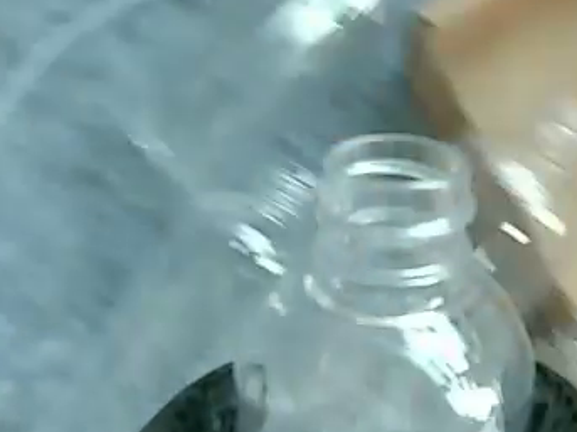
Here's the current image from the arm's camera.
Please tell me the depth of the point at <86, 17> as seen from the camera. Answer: about 0.256 meters
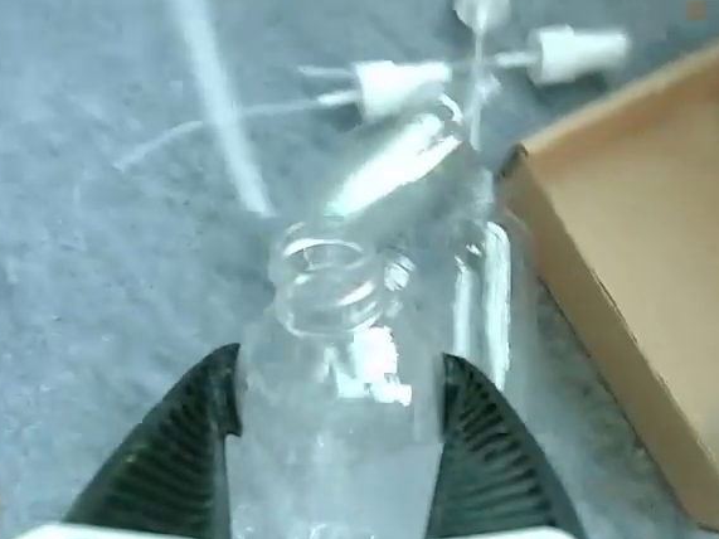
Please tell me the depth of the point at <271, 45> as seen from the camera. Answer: about 0.257 meters
